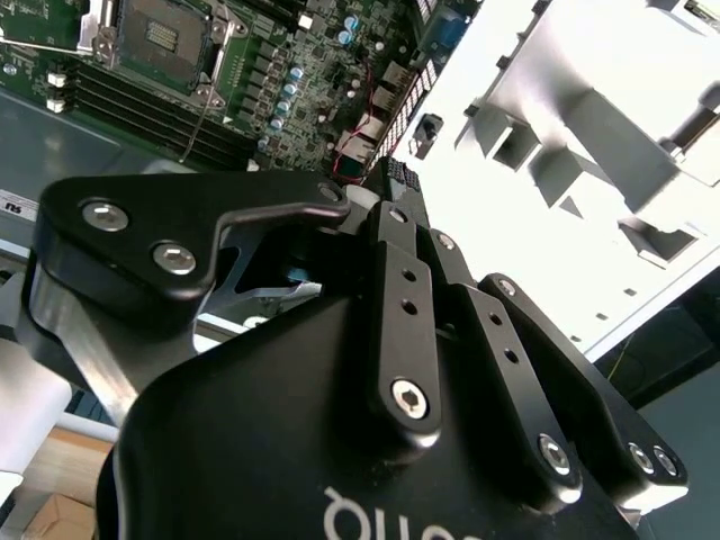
which farther pixel x=323, y=23 or pixel x=30, y=479: Pixel x=30, y=479
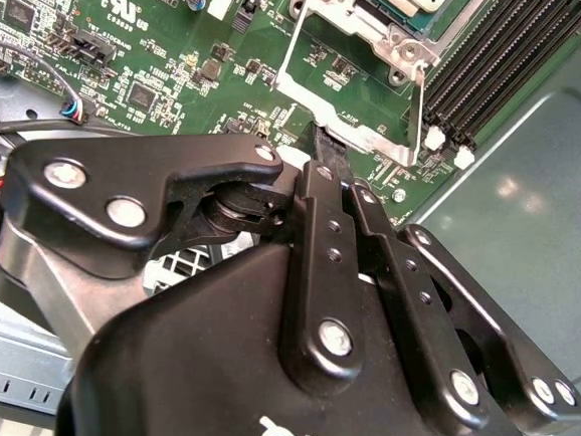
which farther pixel x=33, y=134 or pixel x=502, y=26: Pixel x=33, y=134
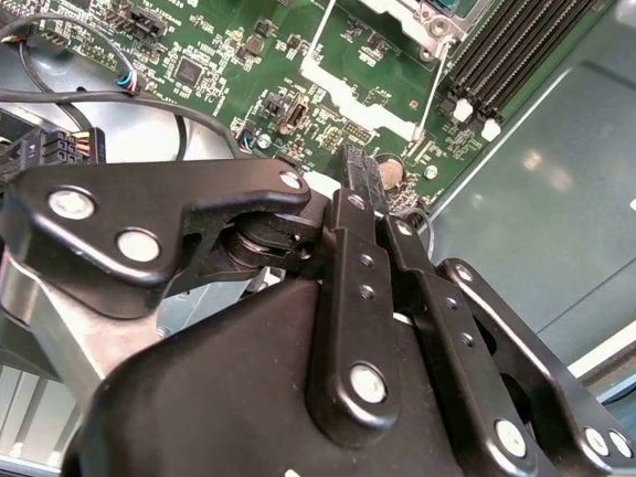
which farther pixel x=104, y=248 or pixel x=399, y=34: Pixel x=399, y=34
